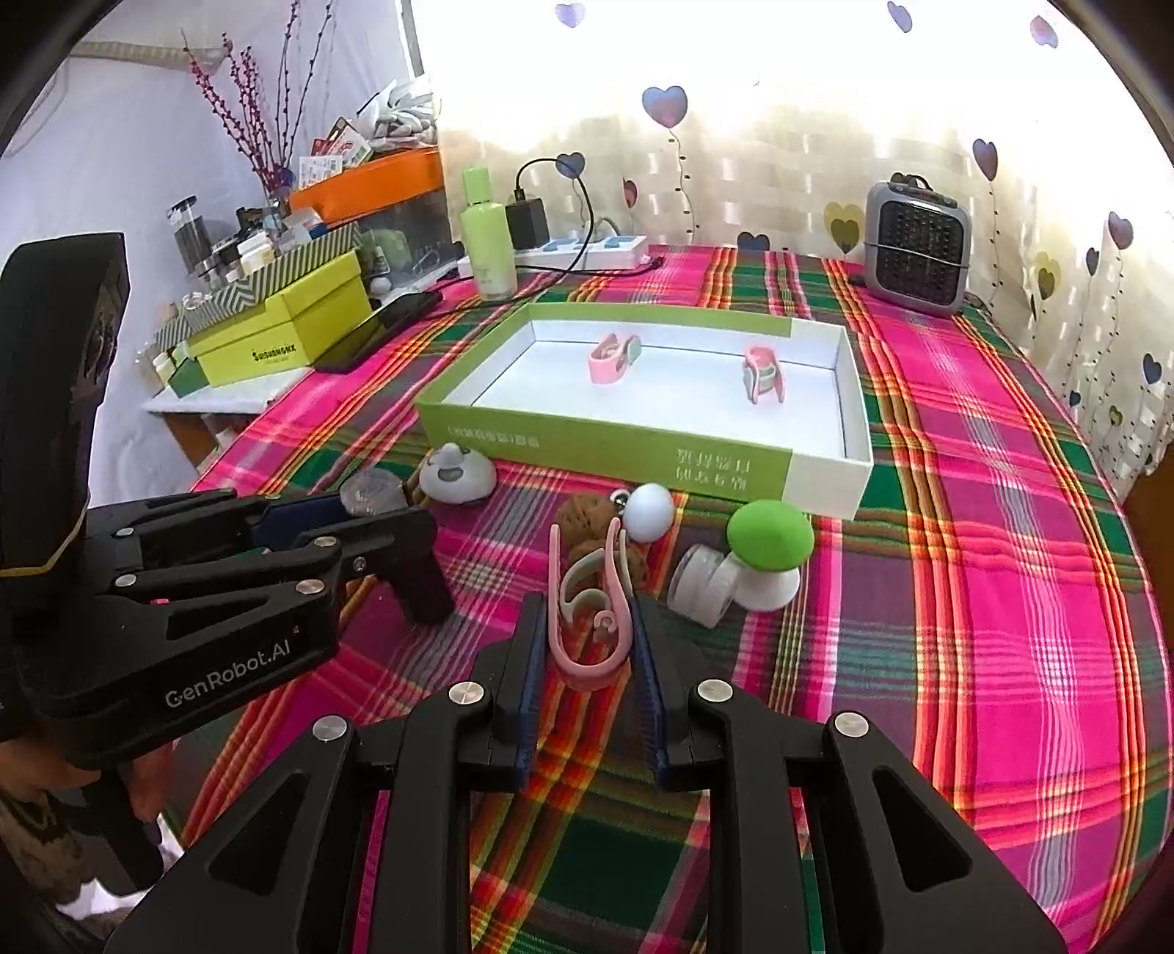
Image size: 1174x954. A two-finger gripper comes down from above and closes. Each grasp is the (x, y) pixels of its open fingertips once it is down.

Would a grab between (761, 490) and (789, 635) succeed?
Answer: No

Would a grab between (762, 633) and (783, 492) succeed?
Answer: No

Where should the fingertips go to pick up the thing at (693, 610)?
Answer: [[705, 533], [768, 633]]

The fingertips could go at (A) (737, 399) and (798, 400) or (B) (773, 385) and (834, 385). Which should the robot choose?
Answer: A

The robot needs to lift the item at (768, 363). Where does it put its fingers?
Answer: [[729, 382], [792, 383]]

